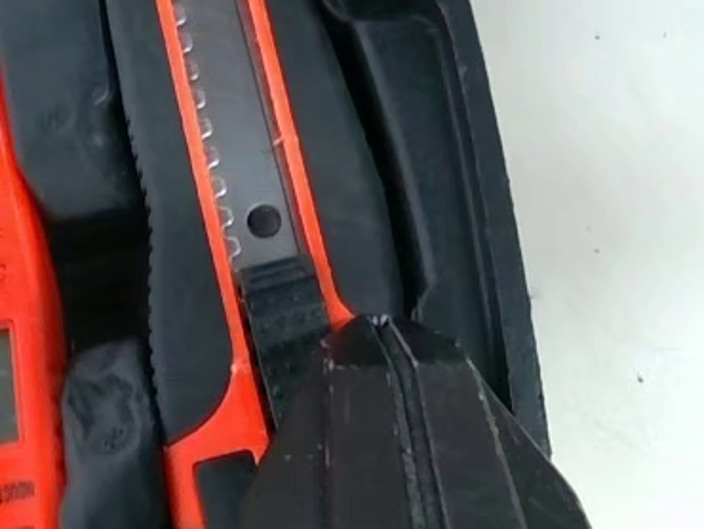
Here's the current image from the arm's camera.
Which has more distance from the camera: the spot at pixel (668, 75) or the spot at pixel (305, 330)? Use a full sentence. Checking the spot at pixel (305, 330) against the spot at pixel (668, 75), the farther from the camera turns out to be the spot at pixel (668, 75).
Give me the depth of the orange-and-black utility knife at pixel (210, 132). Use a full sentence. The photo places the orange-and-black utility knife at pixel (210, 132) at a depth of 11.4 centimetres.
Give the depth of the spot at pixel (101, 204) relative to the camera. Use a full sentence. The distance from the camera to the spot at pixel (101, 204) comes out to 11.8 centimetres.
Please tell me the depth of the spot at pixel (408, 507) as seen from the camera. Use a full sentence. From where the picture was taken, the spot at pixel (408, 507) is about 6.2 centimetres away.
camera to the spot at pixel (461, 40) distance pls
Use a full sentence. By my estimate, the spot at pixel (461, 40) is 10.9 centimetres from the camera.
From where this photo was taken, how far away is the spot at pixel (130, 231)? Tell me briefly. The depth of the spot at pixel (130, 231) is 12.2 centimetres.
Compute the depth of the spot at pixel (429, 73) in camera coordinates. Use a full sentence. The spot at pixel (429, 73) lies at roughly 11.4 centimetres from the camera.
